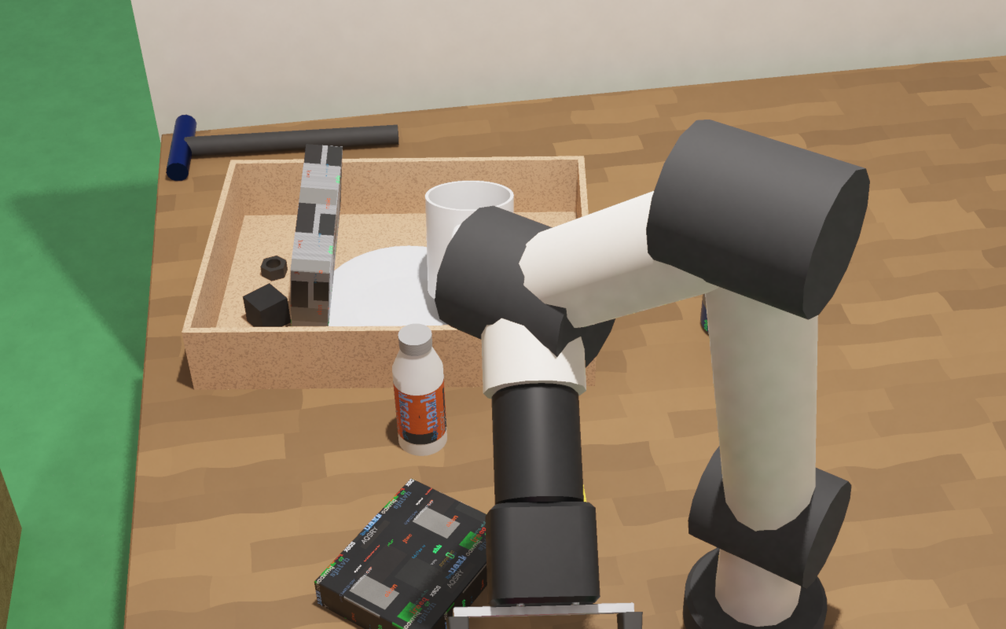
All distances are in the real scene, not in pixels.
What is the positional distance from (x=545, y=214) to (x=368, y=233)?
0.205m

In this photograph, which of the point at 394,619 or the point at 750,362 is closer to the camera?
the point at 750,362

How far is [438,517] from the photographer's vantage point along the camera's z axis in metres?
1.187

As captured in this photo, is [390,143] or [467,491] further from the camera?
[390,143]

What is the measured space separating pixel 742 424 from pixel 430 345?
0.398 m

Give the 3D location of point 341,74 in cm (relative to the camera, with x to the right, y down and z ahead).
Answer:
(-20.9, -31.1, 177.0)

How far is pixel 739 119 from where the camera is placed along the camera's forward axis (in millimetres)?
1735

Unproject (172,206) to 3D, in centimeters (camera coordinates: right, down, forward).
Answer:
(-38.9, -12.7, 160.7)

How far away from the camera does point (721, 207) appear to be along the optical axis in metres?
0.733

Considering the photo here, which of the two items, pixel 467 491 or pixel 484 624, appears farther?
pixel 467 491

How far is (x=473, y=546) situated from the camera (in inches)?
45.71

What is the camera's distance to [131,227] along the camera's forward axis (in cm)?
276.5

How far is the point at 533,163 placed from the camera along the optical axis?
5.045 feet

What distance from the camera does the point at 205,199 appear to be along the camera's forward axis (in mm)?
1618

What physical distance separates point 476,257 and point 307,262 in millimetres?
487

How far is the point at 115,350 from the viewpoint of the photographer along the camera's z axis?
2475 mm

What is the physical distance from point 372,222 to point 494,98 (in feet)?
1.128

